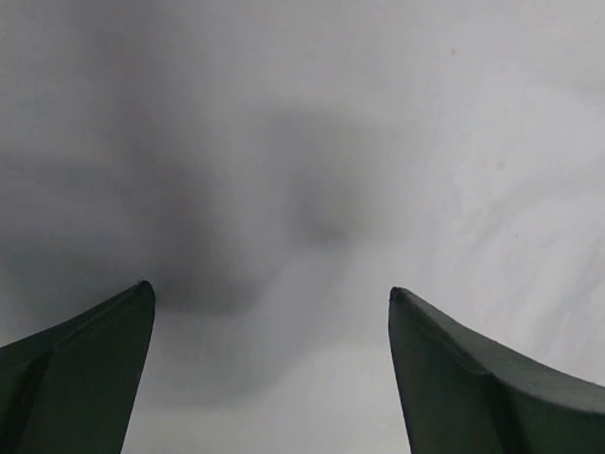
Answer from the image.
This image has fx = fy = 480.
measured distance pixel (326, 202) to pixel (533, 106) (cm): 11
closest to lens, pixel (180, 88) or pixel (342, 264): pixel (180, 88)
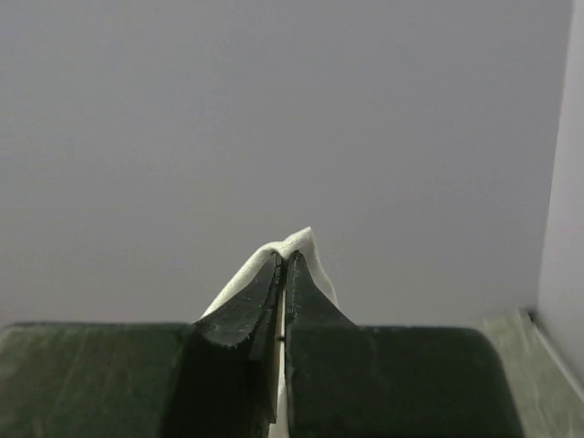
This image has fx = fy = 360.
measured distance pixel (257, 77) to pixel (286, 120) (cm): 6
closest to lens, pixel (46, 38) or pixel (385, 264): pixel (46, 38)
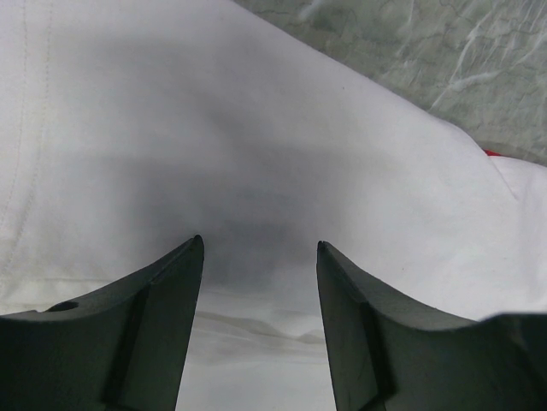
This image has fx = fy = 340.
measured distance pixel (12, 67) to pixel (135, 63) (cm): 4
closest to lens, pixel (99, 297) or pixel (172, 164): pixel (99, 297)
